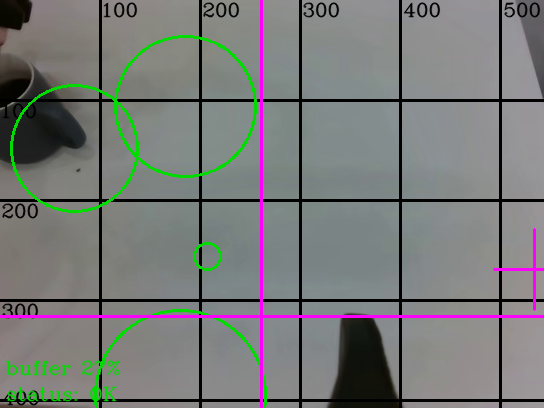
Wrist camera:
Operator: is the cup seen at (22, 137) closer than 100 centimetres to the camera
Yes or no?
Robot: Yes.
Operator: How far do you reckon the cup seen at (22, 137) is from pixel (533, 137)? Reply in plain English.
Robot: About 54.9 centimetres.
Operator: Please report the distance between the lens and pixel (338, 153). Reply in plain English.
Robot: About 57.1 centimetres from the camera.
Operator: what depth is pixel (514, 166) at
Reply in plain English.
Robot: Its depth is about 56.0 centimetres.
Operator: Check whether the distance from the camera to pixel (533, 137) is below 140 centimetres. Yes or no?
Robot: Yes.
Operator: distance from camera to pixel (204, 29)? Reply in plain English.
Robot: I'd say 66.6 centimetres.
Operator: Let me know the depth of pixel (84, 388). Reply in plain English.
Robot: The depth is 45.2 centimetres.
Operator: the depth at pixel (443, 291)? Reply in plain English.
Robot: Roughly 49.2 centimetres.
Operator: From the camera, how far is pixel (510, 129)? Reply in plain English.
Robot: Approximately 58.5 centimetres.
